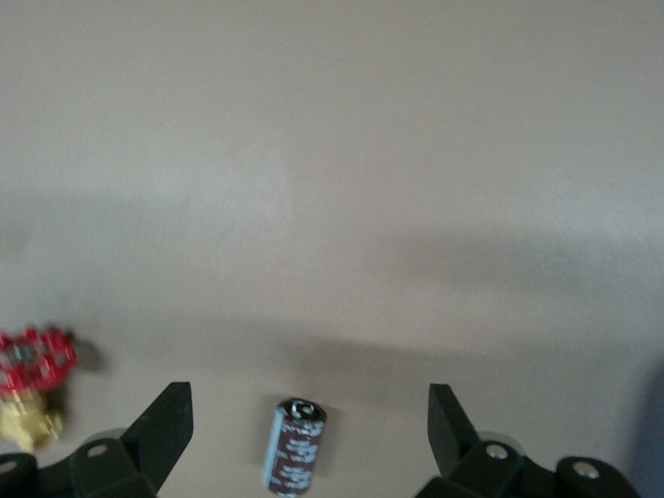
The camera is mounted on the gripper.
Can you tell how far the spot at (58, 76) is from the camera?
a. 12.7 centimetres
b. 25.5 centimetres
b

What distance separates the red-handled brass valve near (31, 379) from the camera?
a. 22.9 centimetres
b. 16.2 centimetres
a

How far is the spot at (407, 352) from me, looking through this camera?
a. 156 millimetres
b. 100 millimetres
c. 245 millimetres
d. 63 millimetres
c

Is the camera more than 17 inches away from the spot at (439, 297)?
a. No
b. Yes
a

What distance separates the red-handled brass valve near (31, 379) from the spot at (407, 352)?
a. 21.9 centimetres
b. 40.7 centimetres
a

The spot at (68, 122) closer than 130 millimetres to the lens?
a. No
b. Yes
a

